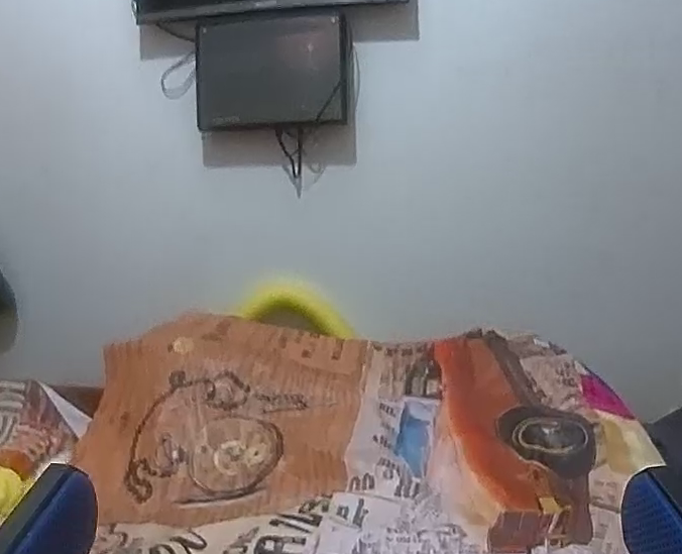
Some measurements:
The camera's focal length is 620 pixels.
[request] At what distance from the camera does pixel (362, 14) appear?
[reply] 5.0 ft
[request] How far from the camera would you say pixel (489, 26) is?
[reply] 4.9 ft
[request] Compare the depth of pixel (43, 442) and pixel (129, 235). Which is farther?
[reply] pixel (129, 235)
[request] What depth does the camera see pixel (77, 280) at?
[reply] 5.8 ft
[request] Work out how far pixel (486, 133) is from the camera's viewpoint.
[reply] 5.1 ft
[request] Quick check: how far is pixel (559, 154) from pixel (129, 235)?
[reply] 3.9 ft
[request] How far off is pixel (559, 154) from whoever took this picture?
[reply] 5.1 ft
